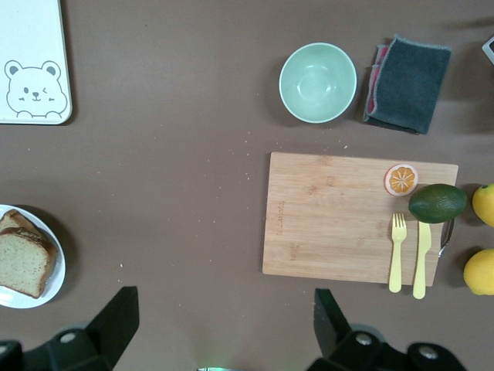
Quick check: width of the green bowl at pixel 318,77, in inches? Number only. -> 4.7
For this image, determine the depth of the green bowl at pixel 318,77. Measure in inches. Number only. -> 19.5
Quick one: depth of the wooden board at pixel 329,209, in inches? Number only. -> 21.4
